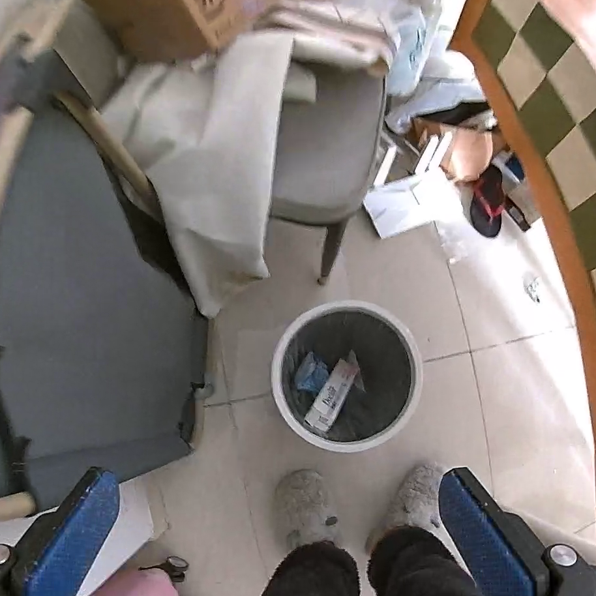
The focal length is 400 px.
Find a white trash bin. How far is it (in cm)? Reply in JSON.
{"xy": [283, 399], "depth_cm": 63.5}
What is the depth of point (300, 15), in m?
0.417
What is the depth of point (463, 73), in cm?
74.5
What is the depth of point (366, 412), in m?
0.732
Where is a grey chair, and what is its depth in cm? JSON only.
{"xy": [326, 141], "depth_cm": 50.8}
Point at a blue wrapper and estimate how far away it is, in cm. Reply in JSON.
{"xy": [310, 371], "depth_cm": 76.5}
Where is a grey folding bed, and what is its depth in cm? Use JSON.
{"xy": [65, 304], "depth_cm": 36.0}
